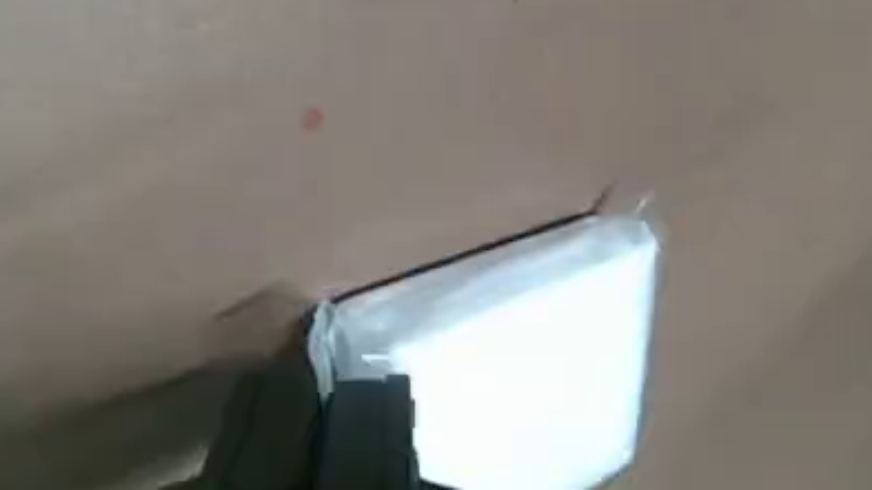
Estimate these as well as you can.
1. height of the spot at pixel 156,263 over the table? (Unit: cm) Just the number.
0
